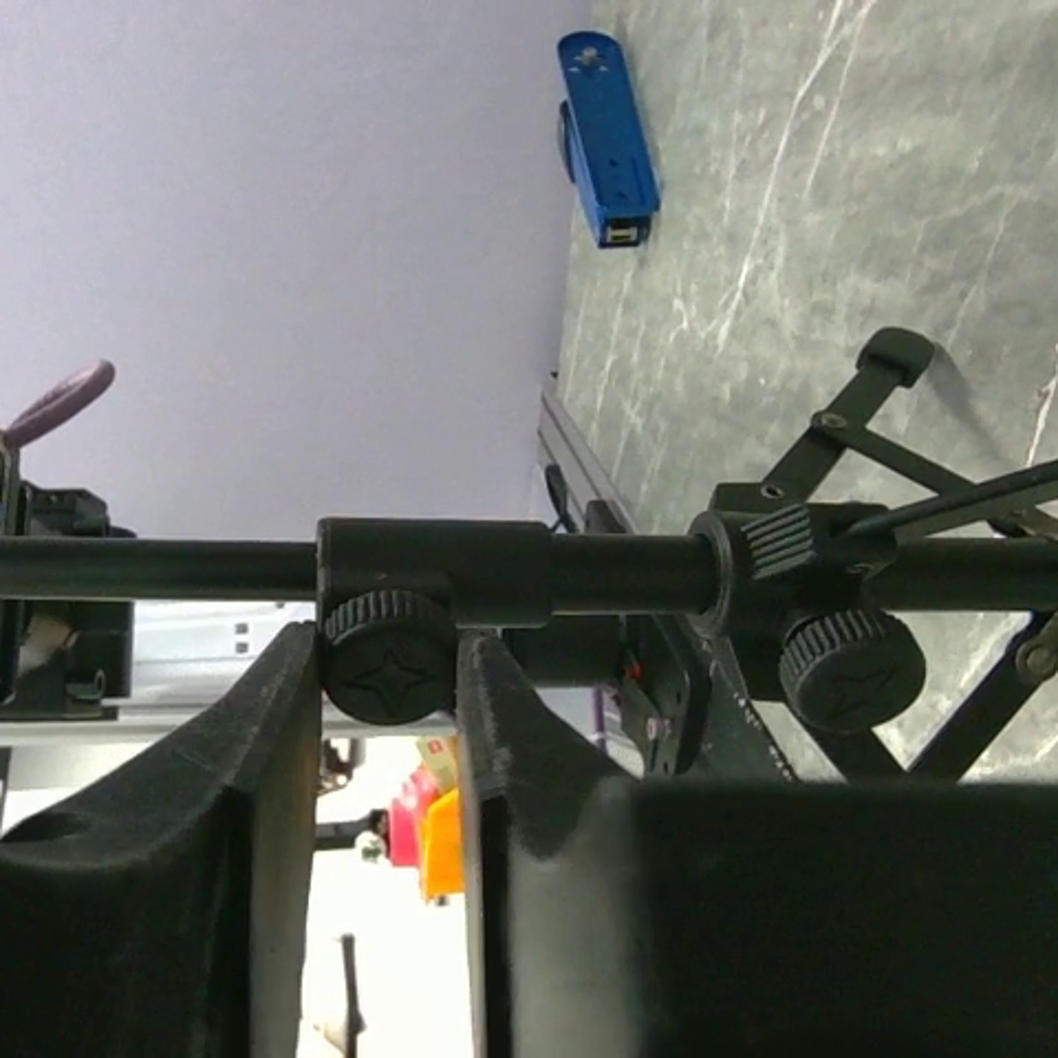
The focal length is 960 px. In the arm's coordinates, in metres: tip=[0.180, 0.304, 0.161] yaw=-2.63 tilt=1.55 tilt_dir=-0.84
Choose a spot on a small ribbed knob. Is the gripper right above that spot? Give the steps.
Small ribbed knob: pixel (849, 649)
Where the gripper would land: (851, 656)
Gap right in the picture ≈ -0.001 m
Gap up in the picture ≈ 0.002 m
Picture right, in the arm's axes = (cos(yaw), sin(yaw)) = (cos(-2.63), sin(-2.63)) = (-0.872, -0.490)
Picture up, in the arm's axes = (-sin(yaw), cos(yaw)) = (0.490, -0.872)
Move = gap right × picture right + gap up × picture up = -0.001 × (-0.872, -0.490) + 0.002 × (0.490, -0.872) = (0.002, -0.001) m
Goal = tip + move = (0.180, 0.304) + (0.002, -0.001) = (0.182, 0.303) m
Length of the move = √(0.002² + (-0.001)²) = 0.002 m
Lined up (within 0.02 m)? 0.002 < 0.02, so yes
